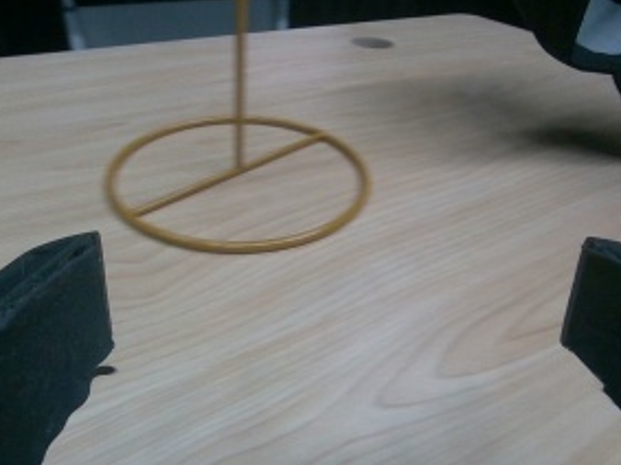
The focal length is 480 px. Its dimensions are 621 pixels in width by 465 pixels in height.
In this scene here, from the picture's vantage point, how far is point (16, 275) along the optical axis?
0.069 metres

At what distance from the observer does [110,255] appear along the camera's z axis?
22.9 cm

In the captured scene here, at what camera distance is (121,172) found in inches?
11.55

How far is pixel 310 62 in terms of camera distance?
49.9cm

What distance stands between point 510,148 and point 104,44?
163.7 cm

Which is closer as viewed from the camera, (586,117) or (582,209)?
(582,209)

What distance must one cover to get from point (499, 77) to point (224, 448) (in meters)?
0.465

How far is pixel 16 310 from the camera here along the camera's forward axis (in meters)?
0.062

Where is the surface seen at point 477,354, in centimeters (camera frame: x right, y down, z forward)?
(6.7, 5.0, 19.5)

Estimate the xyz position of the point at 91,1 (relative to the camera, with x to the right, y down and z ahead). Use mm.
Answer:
(-736, -776, 1567)

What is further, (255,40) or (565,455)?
(255,40)

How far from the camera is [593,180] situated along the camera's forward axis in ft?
1.067

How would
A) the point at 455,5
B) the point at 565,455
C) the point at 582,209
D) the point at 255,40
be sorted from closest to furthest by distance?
the point at 565,455, the point at 582,209, the point at 255,40, the point at 455,5

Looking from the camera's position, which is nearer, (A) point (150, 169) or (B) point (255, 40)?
(A) point (150, 169)

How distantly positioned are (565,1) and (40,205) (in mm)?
331

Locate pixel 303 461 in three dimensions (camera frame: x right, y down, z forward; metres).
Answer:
(-0.002, 0.075, 0.154)

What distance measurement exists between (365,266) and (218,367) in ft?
0.294

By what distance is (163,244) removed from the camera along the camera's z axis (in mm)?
238

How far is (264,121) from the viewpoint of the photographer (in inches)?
14.22

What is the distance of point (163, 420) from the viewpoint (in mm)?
161

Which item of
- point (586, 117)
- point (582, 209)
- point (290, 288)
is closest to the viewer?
point (290, 288)

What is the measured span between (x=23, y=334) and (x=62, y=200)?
0.228m

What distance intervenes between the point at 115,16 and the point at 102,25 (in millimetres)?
61
